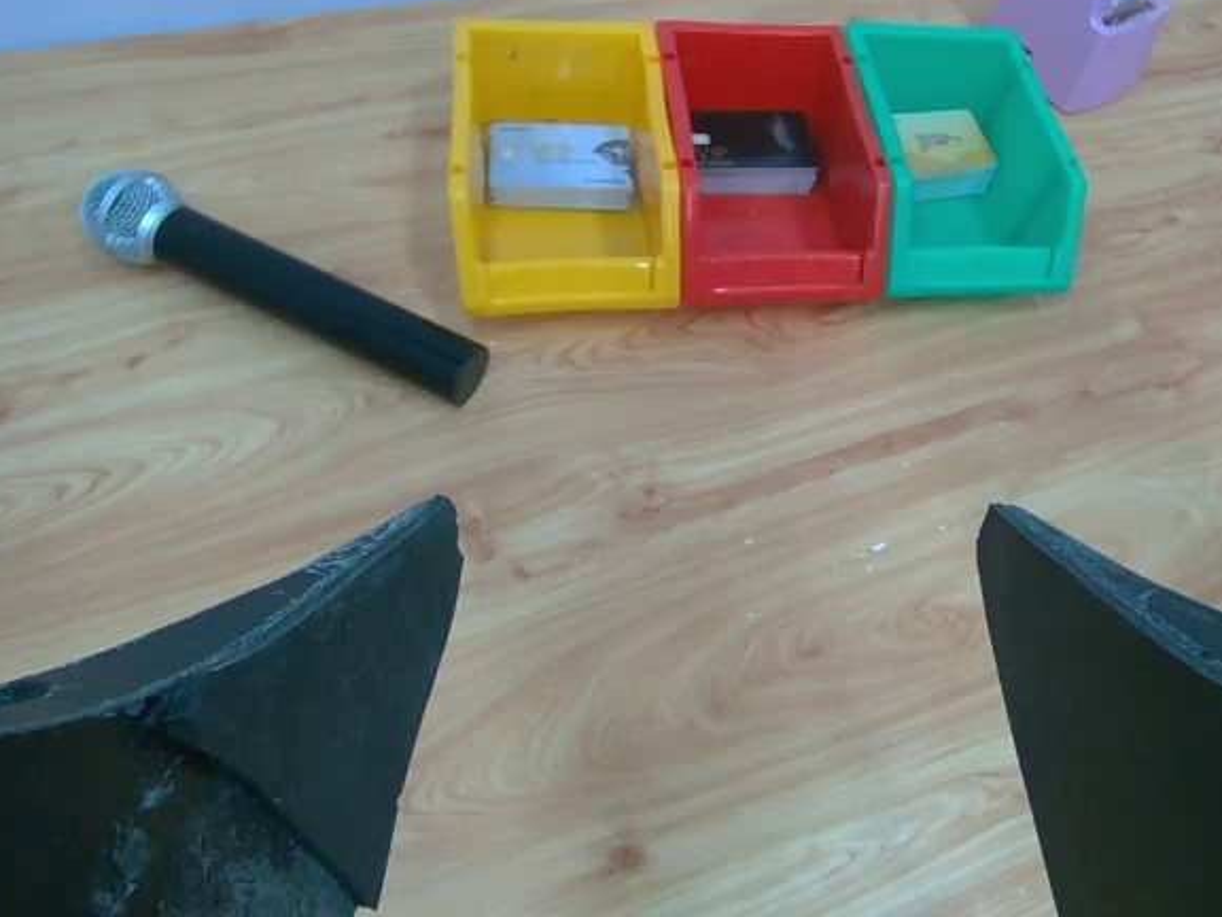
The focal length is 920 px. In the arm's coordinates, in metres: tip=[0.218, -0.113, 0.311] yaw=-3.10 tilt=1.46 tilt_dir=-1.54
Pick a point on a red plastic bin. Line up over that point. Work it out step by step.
Red plastic bin: pixel (832, 260)
Going straight down, the gripper lands at: (646, 823)
Error right in the image ≈ 0.087 m
Error up in the image ≈ 0.294 m
Image right, in the arm's axes = (cos(yaw), sin(yaw)) = (cos(-3.10), sin(-3.10)) = (-0.999, -0.042)
Image up, in the arm's axes = (-sin(yaw), cos(yaw)) = (0.042, -0.999)
Move = error right × image right + error up × image up = 0.087 × (-0.999, -0.042) + 0.294 × (0.042, -0.999) = (-0.075, -0.297) m
Target = tip + move = (0.218, -0.113) + (-0.075, -0.297) = (0.143, -0.410) m
Length of the move = √((-0.075)² + (-0.297)²) = 0.306 m
Lined up already (within 0.02 m)? 0.306 ≥ 0.02, so no
